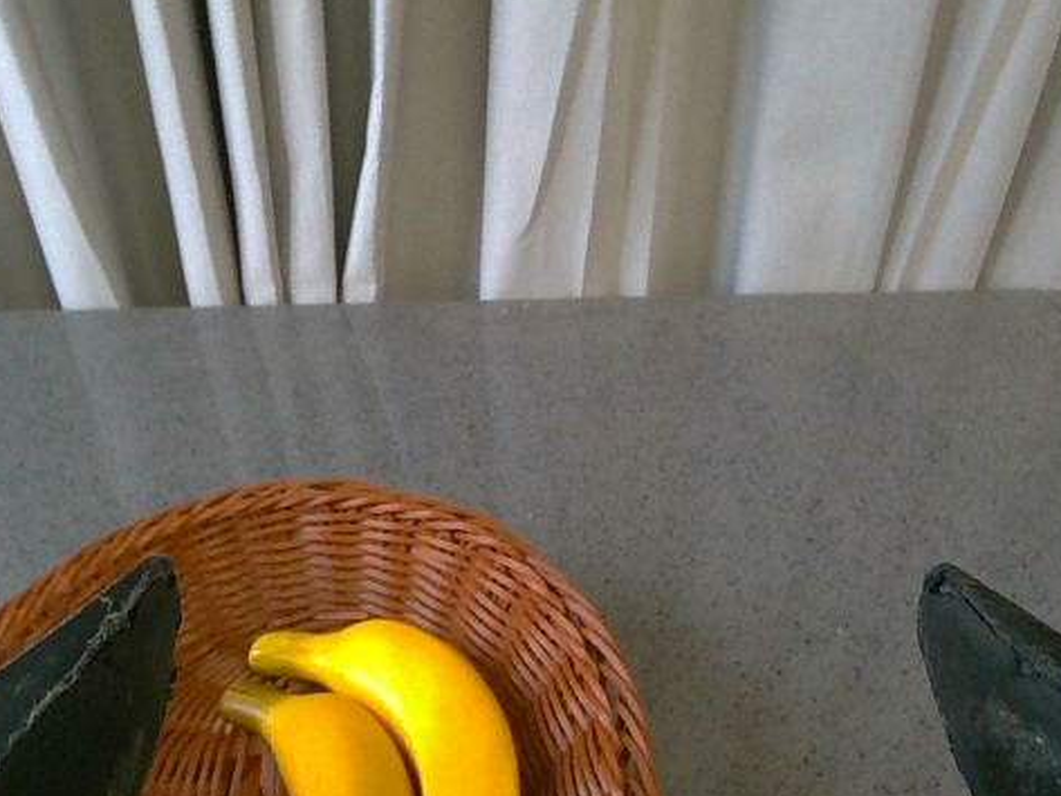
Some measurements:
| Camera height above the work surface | 31.4cm. |
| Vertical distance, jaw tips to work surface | 23.9cm. |
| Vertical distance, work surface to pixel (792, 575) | 0.0cm. |
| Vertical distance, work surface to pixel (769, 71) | 16.5cm. |
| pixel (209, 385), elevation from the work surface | 0.0cm. |
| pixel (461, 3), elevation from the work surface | 20.5cm. |
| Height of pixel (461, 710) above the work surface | 5.6cm. |
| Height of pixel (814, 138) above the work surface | 12.3cm. |
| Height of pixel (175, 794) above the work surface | 1.6cm. |
